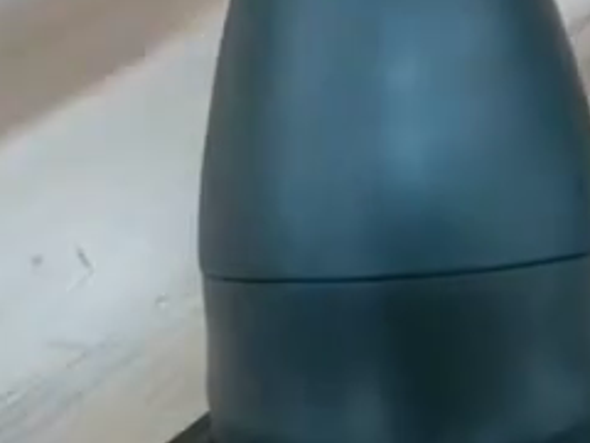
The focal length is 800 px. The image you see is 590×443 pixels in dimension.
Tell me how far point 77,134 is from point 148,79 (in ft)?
0.06

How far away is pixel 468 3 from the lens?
0.249 ft

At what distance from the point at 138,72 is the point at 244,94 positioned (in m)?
0.10

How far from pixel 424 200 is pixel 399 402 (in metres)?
0.02

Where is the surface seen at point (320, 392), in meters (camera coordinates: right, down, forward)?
(0.002, 0.016, 0.074)

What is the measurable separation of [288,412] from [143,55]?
4.64 inches

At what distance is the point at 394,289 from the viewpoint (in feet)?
0.23

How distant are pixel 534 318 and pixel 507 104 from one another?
2.0 cm

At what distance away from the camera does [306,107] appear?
0.08 metres

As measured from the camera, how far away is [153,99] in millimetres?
175

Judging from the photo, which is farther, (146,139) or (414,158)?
(146,139)

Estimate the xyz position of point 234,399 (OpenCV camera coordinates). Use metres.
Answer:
(-0.006, 0.018, 0.081)

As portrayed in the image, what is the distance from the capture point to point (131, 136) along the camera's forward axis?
0.566 ft

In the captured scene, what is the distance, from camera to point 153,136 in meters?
0.17

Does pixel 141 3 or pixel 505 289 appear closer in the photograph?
pixel 505 289

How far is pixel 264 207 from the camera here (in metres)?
0.08

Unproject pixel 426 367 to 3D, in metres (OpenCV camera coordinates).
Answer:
(0.012, 0.013, 0.072)

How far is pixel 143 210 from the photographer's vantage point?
170mm

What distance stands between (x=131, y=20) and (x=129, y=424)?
85 mm

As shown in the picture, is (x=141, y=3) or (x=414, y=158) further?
(x=141, y=3)

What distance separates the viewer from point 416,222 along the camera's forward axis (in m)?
0.07
